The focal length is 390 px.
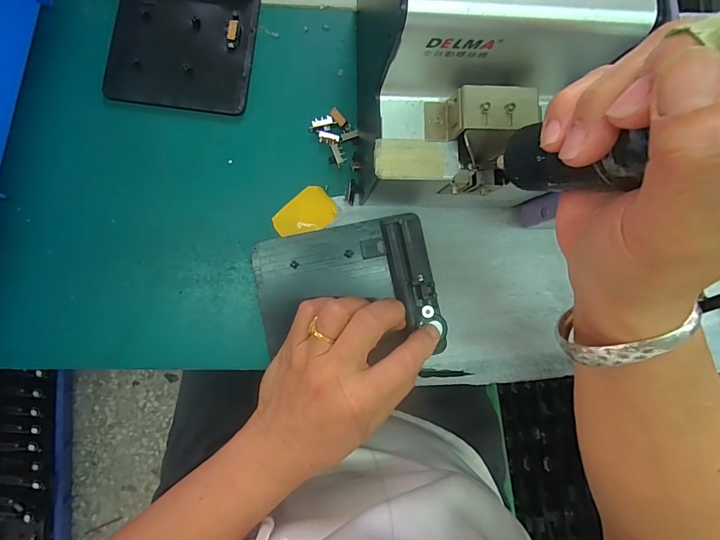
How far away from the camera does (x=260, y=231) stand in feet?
0.99

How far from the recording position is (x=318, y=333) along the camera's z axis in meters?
0.25

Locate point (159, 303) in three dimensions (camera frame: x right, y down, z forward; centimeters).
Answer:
(-15.5, 2.5, 29.3)

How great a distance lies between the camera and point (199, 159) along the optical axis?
29.6cm

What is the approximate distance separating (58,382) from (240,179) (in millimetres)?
897

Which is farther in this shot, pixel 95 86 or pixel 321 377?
pixel 95 86

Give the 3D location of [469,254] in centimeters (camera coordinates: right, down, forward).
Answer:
(8.6, -1.3, 32.1)

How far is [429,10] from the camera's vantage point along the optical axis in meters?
0.18

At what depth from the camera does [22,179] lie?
0.27 metres

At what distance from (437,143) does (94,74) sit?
0.27 meters

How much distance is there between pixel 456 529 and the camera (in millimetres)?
267

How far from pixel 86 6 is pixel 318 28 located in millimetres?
185

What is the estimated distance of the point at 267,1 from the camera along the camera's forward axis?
31.0 centimetres

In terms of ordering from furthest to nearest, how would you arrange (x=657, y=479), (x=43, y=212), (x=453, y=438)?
(x=453, y=438) → (x=43, y=212) → (x=657, y=479)

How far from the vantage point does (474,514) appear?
11.62 inches

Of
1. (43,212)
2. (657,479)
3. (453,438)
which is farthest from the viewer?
(453,438)

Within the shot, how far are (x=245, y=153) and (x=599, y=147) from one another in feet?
0.79

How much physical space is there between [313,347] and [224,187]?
146 mm

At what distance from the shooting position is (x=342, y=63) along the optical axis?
0.32 meters

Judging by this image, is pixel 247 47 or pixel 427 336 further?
pixel 247 47

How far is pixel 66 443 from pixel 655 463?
113.0 cm

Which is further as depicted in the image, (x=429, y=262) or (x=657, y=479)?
(x=429, y=262)

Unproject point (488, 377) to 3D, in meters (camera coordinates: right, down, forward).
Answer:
(0.096, 0.081, 0.313)
